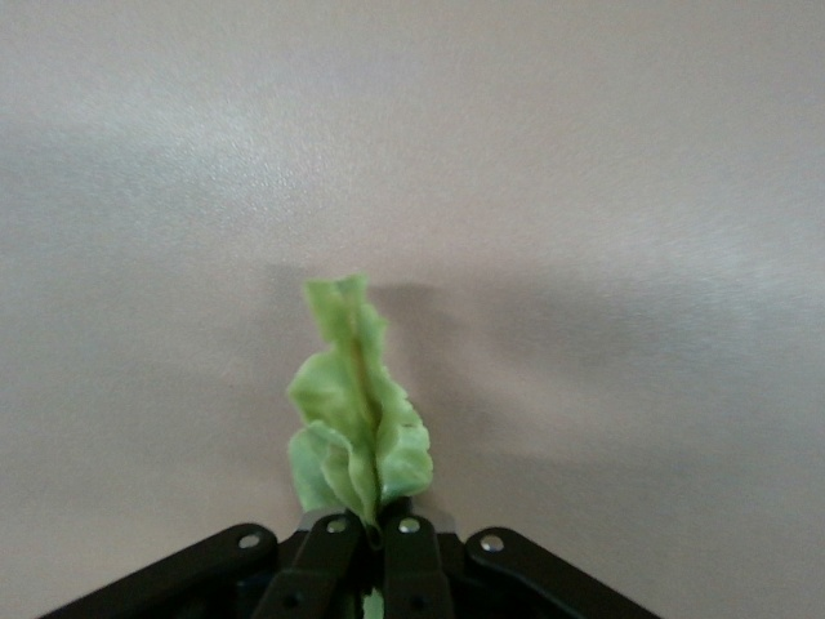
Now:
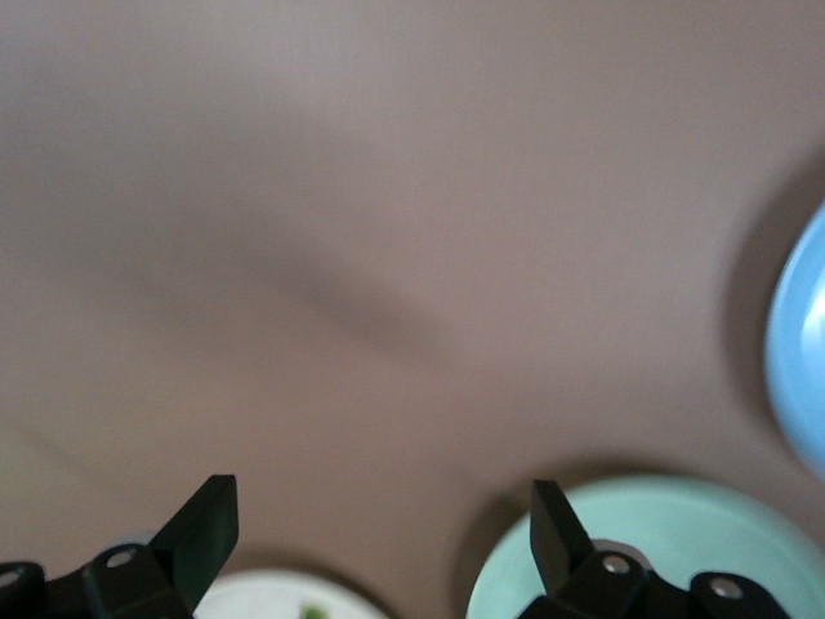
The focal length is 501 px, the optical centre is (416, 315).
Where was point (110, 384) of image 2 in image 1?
out of view
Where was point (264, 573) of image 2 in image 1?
out of view
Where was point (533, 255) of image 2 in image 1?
out of view
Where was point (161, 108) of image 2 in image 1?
out of view
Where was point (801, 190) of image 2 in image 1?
out of view
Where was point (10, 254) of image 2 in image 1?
out of view
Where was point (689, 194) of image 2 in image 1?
out of view
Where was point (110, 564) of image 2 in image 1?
on the gripper
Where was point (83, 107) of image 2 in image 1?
out of view
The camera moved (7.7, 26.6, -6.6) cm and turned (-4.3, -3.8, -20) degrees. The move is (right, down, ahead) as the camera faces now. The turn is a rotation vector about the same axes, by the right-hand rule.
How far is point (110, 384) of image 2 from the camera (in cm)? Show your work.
In image 1: out of view, so can't triangulate
Depth by eye: about 32.1 cm
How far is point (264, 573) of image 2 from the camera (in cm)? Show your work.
In image 1: out of view, so can't triangulate
Depth by eye: about 32.7 cm
